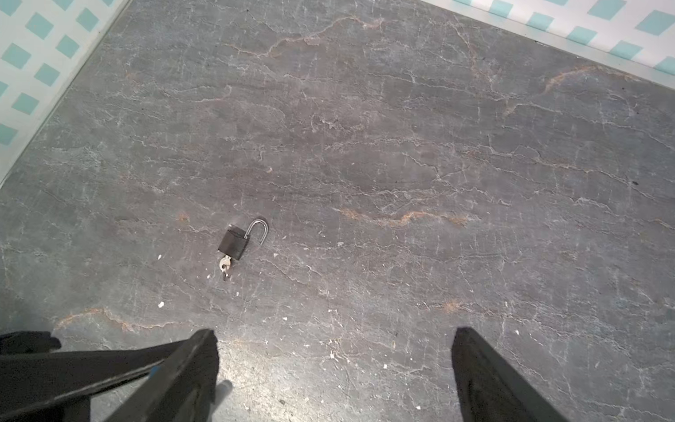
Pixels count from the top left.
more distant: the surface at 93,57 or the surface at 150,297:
The surface at 93,57
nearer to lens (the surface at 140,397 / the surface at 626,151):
The surface at 140,397
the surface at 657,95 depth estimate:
15in
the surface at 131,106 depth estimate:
18in
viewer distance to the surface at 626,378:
14in
